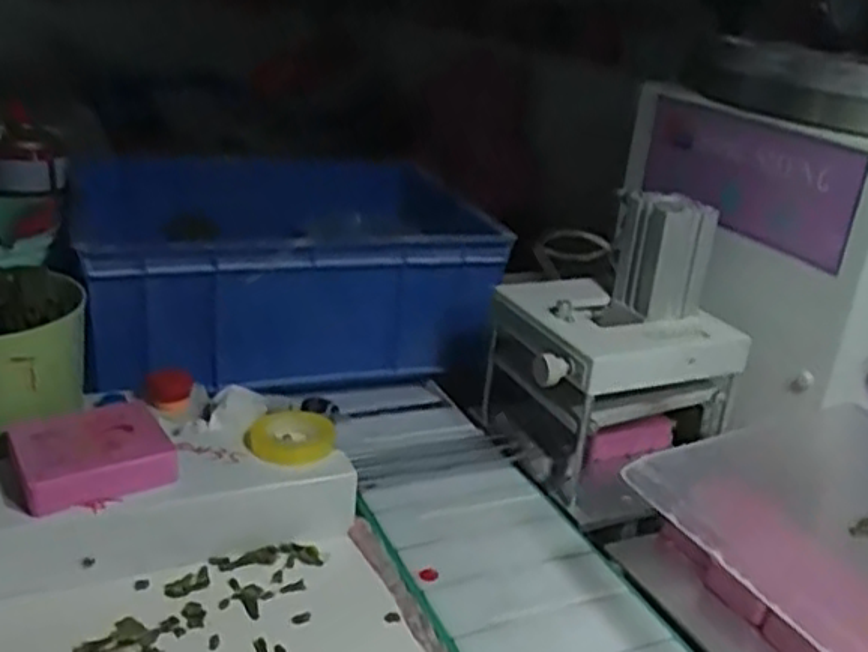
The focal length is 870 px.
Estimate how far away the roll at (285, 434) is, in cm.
53.7
